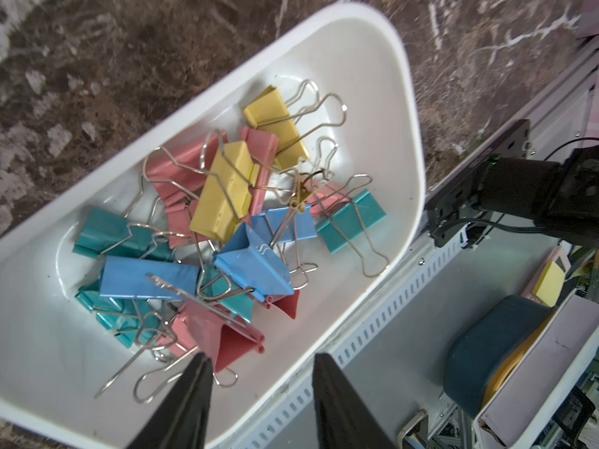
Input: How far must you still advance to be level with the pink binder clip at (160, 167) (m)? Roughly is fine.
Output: 0.07 meters
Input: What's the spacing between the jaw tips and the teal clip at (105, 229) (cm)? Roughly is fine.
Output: 11 centimeters
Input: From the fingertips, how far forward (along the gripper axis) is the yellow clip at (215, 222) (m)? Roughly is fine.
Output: 0.06 meters
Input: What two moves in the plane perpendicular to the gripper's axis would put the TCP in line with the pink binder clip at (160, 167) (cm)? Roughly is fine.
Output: 6 centimeters to the left; 5 centimeters up
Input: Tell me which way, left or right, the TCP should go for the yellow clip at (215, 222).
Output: left
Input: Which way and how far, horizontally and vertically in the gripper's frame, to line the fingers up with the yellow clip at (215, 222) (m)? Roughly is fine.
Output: 0.03 meters to the left; 0.03 meters up
